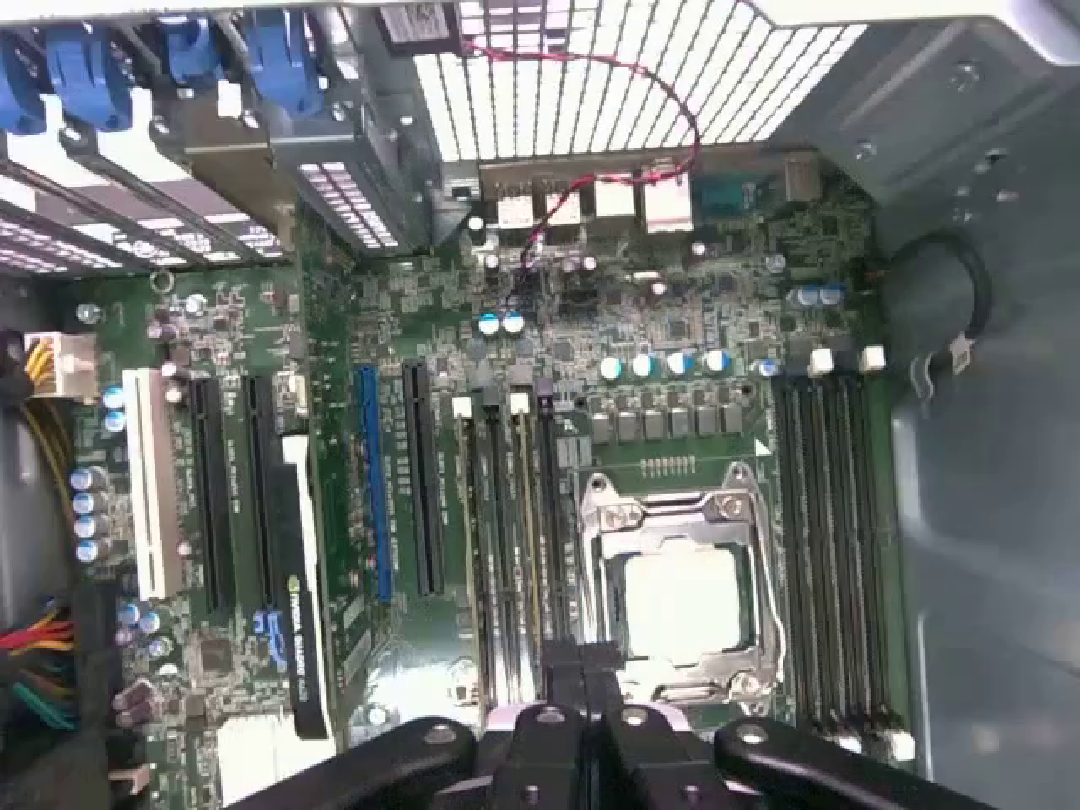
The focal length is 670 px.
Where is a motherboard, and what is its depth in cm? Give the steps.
Pixel: (422, 468)
Edges: (79, 520), (890, 467)
Size in the image = √((890 - 79)² + (520 - 467)²) = 813 px
Real size ≈ 31.6 cm
Depth = focal length · real size / size in the image = 670 · 31.6 / 813 = 26.0 cm
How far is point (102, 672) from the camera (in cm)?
24.4
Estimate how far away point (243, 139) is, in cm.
14.7
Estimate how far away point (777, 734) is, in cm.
9.7
